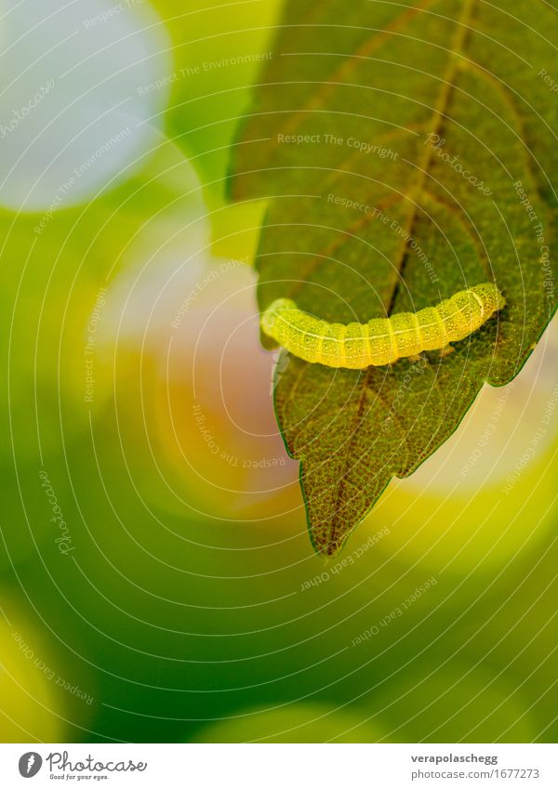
* **the caterpillar body segment at (380, 329) z distance from camera:** 6.4 cm
* **the spot at pixel (393, 61) z distance from camera:** 5.9 cm
* **straight-line distance the caterpillar body segment at (380, 329) to the spot at pixel (539, 404):** 2.4 cm
* **Distance (the spot at pixel (99, 237), the spot at pixel (393, 61)):** 3.6 cm
* **the spot at pixel (99, 237) distance to camera:** 7.8 cm
* **the spot at pixel (46, 359) distance to camera:** 8.1 cm
